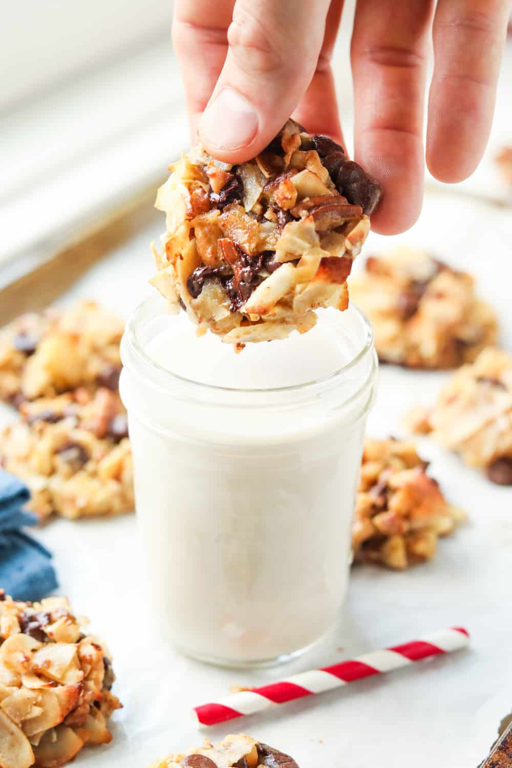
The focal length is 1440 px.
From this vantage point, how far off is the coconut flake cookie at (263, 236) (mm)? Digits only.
363

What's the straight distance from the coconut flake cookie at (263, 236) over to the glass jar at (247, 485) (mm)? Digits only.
74

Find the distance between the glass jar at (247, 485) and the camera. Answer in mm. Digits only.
398

